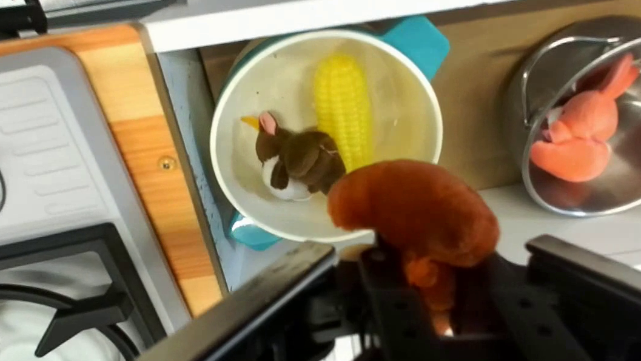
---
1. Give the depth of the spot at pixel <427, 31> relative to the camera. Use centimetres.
20.8
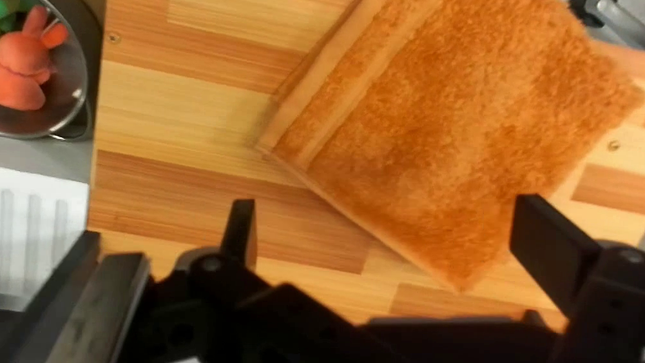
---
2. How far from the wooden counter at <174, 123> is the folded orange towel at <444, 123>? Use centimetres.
17.3
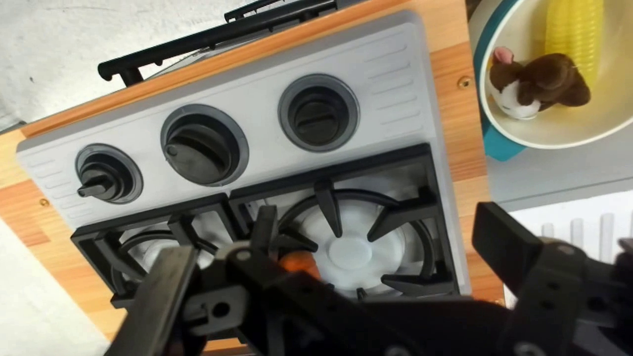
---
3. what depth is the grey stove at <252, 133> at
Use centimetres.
23.0
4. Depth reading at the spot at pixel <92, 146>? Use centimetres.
24.6
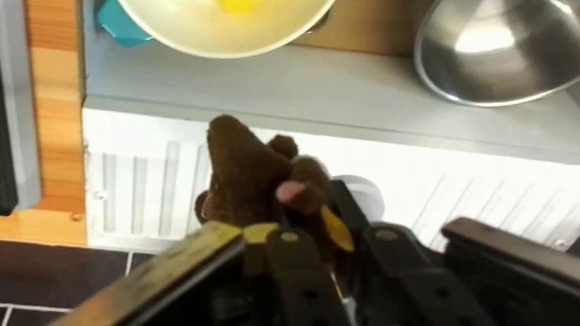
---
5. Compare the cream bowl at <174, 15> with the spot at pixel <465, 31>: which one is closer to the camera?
cream bowl at <174, 15>
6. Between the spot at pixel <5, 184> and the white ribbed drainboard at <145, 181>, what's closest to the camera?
spot at pixel <5, 184>
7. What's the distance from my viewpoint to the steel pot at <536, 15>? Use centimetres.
33.6
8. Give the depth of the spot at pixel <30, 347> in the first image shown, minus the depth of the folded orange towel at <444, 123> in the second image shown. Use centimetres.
-7.1
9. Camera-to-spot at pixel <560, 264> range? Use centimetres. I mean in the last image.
11.8
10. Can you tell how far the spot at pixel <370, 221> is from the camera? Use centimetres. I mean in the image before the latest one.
24.5
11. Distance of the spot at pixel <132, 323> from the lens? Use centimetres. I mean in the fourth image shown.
9.2
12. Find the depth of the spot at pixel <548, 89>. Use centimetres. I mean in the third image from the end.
29.3
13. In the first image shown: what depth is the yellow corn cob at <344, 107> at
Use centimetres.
25.5
